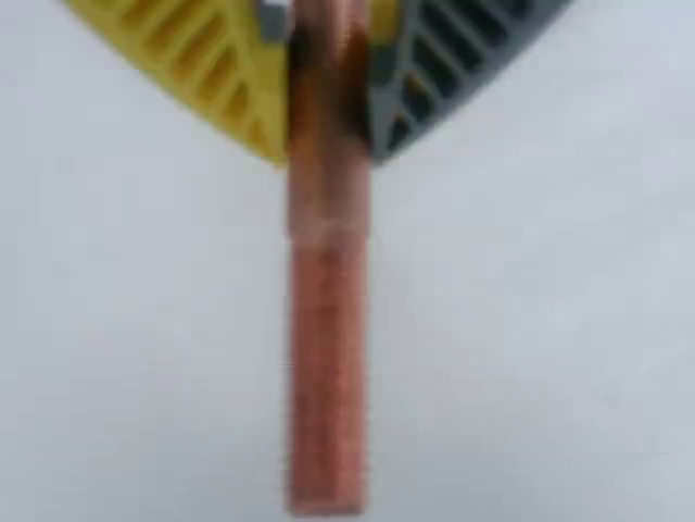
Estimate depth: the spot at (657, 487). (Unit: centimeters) That's 18.3 cm.
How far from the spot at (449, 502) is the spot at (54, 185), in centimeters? 20.2 cm or so.
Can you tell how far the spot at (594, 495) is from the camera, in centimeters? It's roughly 18.7 cm from the lens.
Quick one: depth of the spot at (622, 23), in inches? I'd estimate 6.4 in.
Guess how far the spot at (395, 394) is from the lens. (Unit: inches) I'd estimate 7.6 in.
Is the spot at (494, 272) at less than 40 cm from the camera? Yes.
